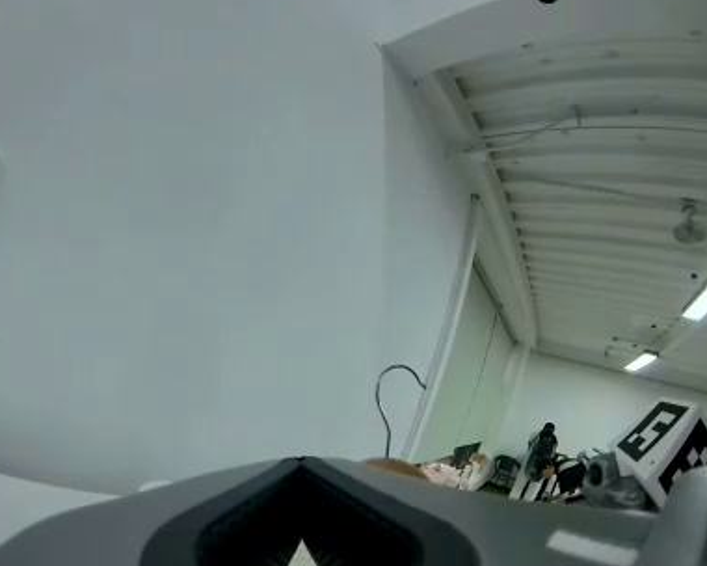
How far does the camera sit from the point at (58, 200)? It's 35.8 centimetres away.
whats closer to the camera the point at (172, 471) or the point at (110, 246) the point at (110, 246)
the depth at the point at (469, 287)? The point at (469, 287) sits about 244.1 centimetres away.
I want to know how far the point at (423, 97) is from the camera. It's about 135.2 centimetres away.
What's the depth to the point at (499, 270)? Roughly 269.1 centimetres.
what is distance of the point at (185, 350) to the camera 56.1 centimetres.
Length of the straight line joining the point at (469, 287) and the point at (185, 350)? That's roughly 235.3 centimetres.
